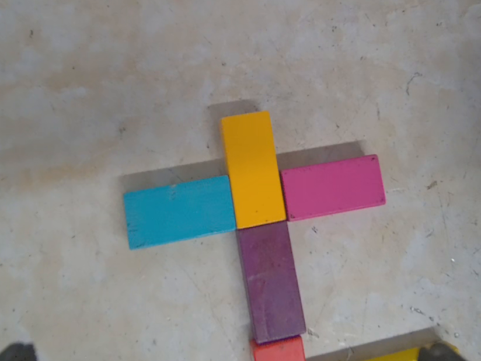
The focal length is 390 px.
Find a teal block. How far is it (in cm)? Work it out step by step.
Pixel: (184, 211)
Endpoints: (126, 221), (232, 202)
Size in the image = √((232 − 126)² + (221 − 202)²) = 108 px
Real size ≈ 5.9 cm
Depth = focal length × real size / size in the image = 390 × 5.9 / 108 = 21.3 cm
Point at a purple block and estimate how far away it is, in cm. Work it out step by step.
Pixel: (262, 242)
Endpoints: (246, 287), (296, 278)
Size in the image = √((296 − 246)² + (287 − 278)²) = 51 px
Real size ≈ 2.9 cm
Depth = focal length × real size / size in the image = 390 × 2.9 / 51 = 22.2 cm
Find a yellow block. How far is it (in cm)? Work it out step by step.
Pixel: (246, 131)
Endpoints: (228, 173), (277, 165)
Size in the image = √((277 − 228)² + (173 − 165)²) = 50 px
Real size ≈ 2.8 cm
Depth = focal length × real size / size in the image = 390 × 2.8 / 50 = 21.8 cm
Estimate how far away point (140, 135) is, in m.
0.232
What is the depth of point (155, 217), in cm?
21.4
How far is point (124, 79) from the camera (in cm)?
23.5
